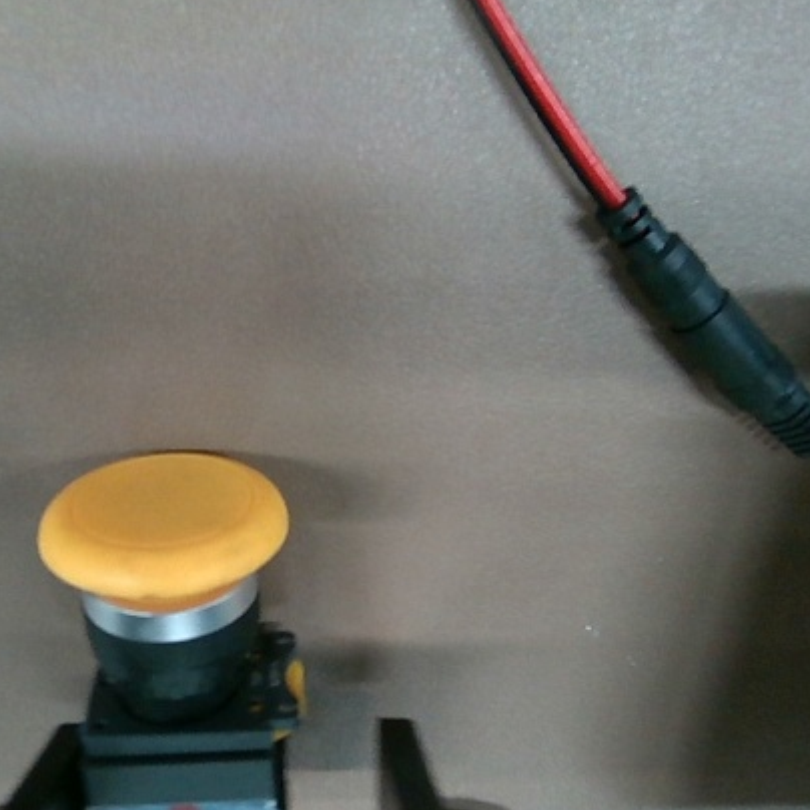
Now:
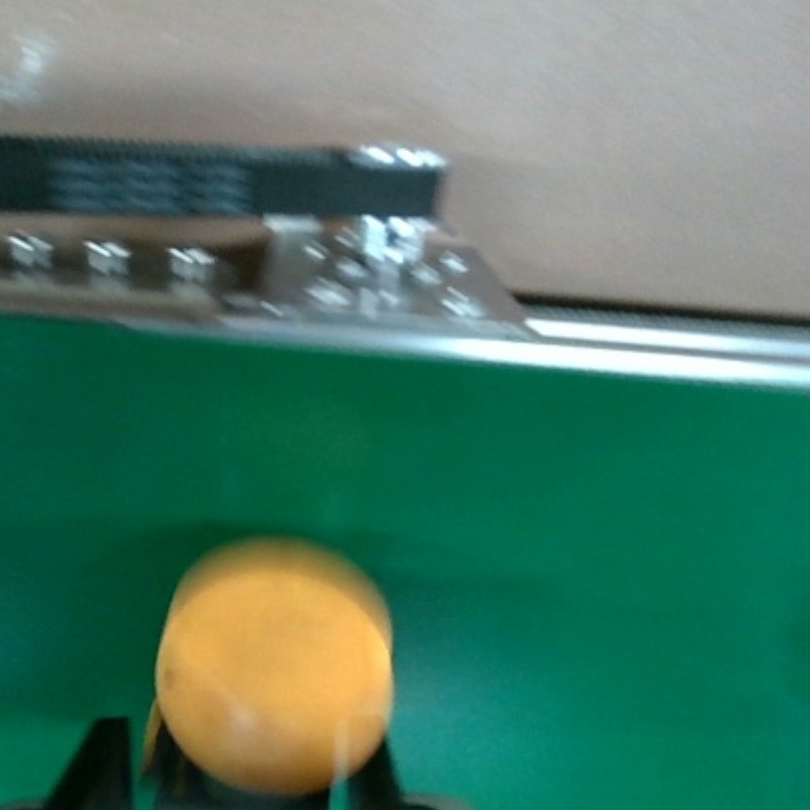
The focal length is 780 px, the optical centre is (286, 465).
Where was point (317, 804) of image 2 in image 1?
moved
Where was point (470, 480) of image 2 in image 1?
out of view
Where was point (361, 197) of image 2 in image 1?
out of view
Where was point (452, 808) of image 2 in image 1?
on the gripper
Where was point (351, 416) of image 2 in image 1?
out of view
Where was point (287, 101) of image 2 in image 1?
out of view
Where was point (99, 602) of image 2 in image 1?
out of view
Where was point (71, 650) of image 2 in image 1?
out of view
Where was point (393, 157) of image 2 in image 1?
out of view
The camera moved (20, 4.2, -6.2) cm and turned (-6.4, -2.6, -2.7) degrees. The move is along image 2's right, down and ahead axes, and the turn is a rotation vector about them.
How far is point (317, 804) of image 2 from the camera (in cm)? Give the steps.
Same point in image 1: it moved, so can't triangulate
Depth by eye ≈ 13.7 cm
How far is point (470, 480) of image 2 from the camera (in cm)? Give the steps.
Same point in image 1: out of view, so can't triangulate
Depth by eye ≈ 14.6 cm
